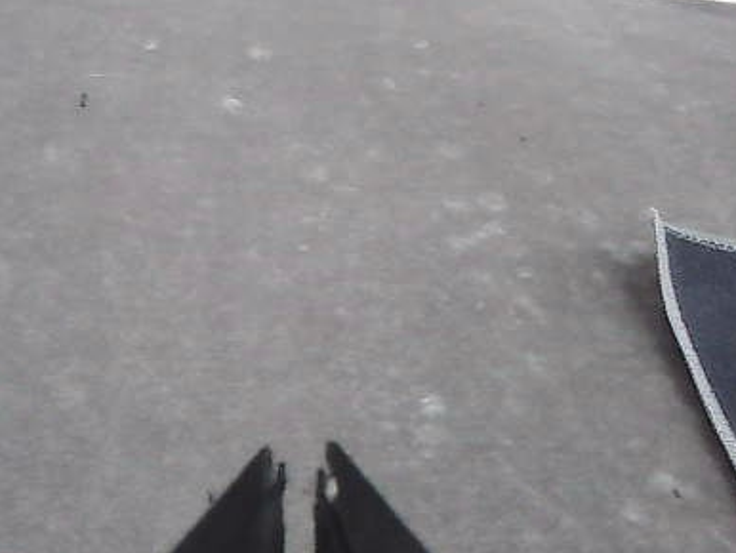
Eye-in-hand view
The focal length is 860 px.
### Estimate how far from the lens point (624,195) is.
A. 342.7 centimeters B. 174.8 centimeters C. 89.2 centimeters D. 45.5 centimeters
D.

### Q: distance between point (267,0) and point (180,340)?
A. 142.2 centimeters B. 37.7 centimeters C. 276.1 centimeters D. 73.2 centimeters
B.

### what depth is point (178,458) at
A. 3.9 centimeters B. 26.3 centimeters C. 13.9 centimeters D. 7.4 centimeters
B.

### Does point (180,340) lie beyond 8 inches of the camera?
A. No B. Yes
B.

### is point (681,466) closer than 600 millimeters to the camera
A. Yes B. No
A.

